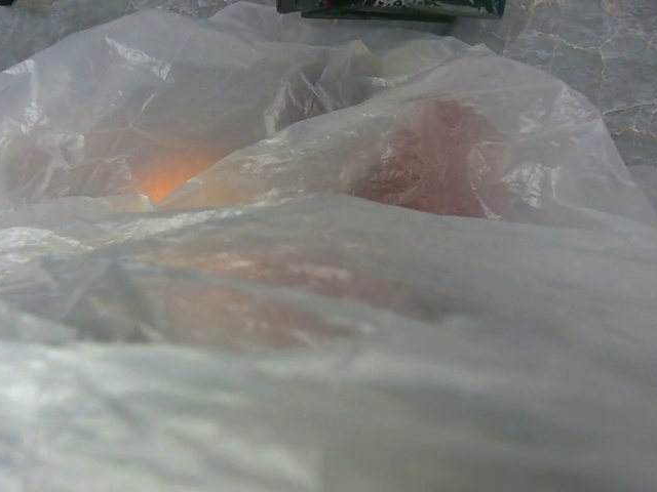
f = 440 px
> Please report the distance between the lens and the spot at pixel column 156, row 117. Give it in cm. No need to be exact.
26 centimeters from the camera.
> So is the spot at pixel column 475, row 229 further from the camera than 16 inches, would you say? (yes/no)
No.
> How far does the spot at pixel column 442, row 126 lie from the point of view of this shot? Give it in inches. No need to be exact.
Looks like 8 inches.
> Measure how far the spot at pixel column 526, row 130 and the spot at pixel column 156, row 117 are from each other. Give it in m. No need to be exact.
It comes to 0.20 meters.
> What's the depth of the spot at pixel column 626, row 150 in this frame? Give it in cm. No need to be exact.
I'd say 20 centimeters.
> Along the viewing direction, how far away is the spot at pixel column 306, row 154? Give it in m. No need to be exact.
Maybe 0.21 meters.
